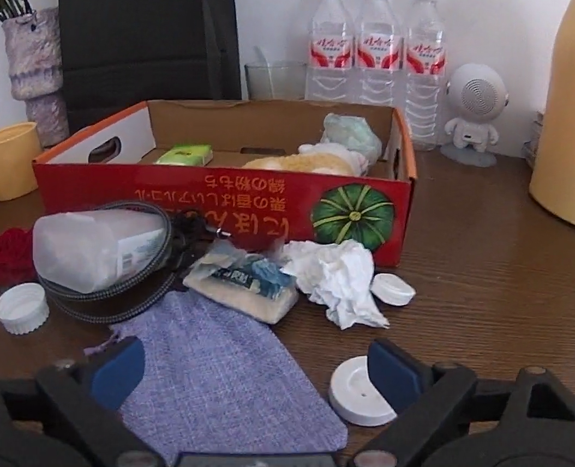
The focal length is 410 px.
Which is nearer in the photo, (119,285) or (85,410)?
(85,410)

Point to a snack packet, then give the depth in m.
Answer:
[243, 285], 0.248 m

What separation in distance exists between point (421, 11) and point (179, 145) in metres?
0.367

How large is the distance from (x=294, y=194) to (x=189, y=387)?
0.150 metres

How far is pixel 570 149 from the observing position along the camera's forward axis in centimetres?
34.4

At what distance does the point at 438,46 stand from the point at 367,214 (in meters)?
0.330

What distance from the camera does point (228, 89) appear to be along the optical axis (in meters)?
0.561

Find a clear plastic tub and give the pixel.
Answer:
(93, 249)

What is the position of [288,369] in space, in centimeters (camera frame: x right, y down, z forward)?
(0.1, 7.3, 21.0)

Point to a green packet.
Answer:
(184,155)

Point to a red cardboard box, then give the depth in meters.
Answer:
(202,198), 0.303 meters

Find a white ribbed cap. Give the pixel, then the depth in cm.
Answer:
(21,308), 23.5 cm

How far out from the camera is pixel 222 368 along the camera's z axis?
0.210 m

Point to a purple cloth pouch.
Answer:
[224, 383]

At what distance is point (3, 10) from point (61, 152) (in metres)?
0.403

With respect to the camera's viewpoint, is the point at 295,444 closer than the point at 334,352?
Yes

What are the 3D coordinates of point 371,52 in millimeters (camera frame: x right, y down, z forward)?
(112, -237, 486)

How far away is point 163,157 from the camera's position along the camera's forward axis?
454 mm

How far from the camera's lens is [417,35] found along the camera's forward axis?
47.0 centimetres

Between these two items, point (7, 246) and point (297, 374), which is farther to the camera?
point (7, 246)

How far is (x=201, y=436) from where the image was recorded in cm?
17.3

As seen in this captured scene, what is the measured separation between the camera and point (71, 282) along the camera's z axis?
8.96 inches

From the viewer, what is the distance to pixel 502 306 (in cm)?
26.1
